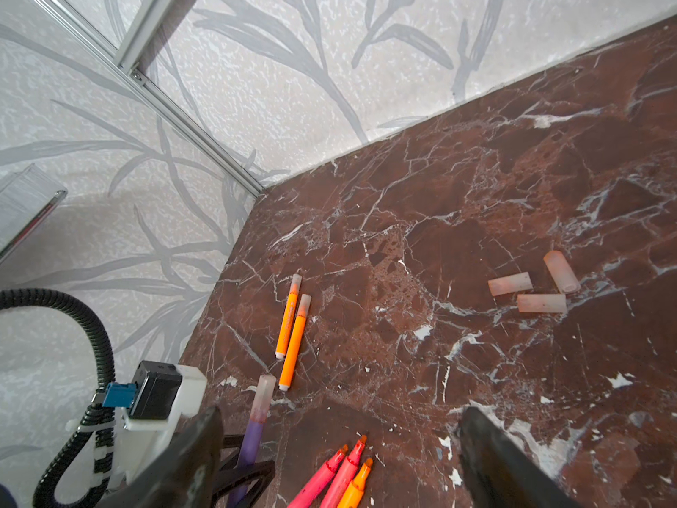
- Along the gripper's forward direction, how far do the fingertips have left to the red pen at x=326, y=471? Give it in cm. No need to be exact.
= 11
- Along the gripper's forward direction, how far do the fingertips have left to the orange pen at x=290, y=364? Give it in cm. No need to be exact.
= 24
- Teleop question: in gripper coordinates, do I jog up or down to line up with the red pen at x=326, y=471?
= down
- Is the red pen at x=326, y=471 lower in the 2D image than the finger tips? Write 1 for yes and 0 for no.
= 1
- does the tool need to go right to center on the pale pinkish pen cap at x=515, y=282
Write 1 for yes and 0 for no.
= 1
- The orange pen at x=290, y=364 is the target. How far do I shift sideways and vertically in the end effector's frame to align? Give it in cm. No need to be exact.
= left: 6; down: 22
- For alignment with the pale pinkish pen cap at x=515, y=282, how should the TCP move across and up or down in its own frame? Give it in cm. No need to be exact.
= right: 18; down: 6
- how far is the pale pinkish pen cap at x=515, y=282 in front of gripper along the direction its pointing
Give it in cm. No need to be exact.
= 17
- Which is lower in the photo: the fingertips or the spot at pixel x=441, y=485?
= the spot at pixel x=441, y=485
